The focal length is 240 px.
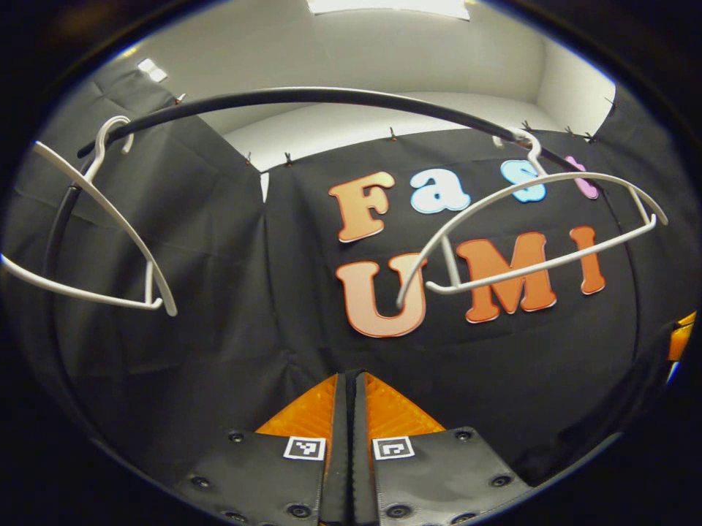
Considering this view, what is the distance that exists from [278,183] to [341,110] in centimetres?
108.3

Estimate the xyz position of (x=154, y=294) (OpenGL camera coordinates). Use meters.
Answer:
(-0.490, -0.089, -0.427)

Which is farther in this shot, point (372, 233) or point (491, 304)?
point (372, 233)

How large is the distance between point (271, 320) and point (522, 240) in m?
0.97

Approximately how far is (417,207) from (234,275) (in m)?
0.71

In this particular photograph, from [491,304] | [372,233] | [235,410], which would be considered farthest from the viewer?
[372,233]

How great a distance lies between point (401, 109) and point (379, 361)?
31.03 inches

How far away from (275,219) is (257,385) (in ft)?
2.56

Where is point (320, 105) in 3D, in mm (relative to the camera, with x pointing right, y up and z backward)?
(-264, 1587, -1620)

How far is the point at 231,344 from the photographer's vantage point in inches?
24.65

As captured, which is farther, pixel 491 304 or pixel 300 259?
pixel 300 259

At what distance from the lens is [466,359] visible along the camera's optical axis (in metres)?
0.63

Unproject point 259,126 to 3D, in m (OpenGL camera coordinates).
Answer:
(-0.878, 1.505, -1.785)

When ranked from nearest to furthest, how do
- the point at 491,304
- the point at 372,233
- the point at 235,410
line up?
the point at 235,410
the point at 491,304
the point at 372,233

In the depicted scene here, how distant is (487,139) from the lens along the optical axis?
2.454 ft

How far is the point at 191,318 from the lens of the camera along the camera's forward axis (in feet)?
1.71

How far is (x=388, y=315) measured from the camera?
0.76m

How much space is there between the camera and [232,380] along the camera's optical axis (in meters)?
0.56

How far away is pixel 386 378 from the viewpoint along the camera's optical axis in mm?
709

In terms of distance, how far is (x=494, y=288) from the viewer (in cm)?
65.8

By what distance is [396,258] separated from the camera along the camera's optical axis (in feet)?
2.61

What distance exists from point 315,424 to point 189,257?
0.68 metres

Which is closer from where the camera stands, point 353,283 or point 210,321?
point 210,321
